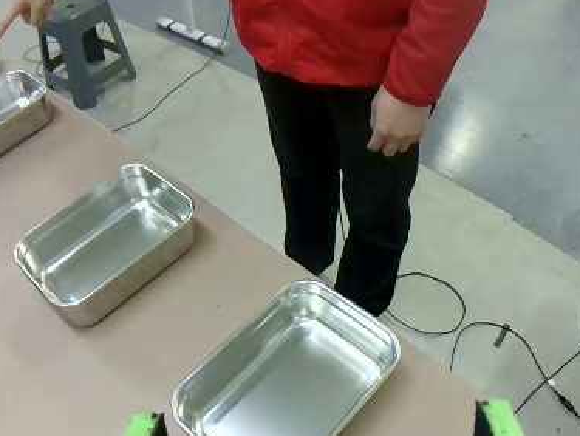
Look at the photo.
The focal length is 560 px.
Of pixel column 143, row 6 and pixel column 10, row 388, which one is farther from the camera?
pixel column 143, row 6
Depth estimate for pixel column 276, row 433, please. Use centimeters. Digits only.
47.2
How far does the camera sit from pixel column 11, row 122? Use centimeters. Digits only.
73.2
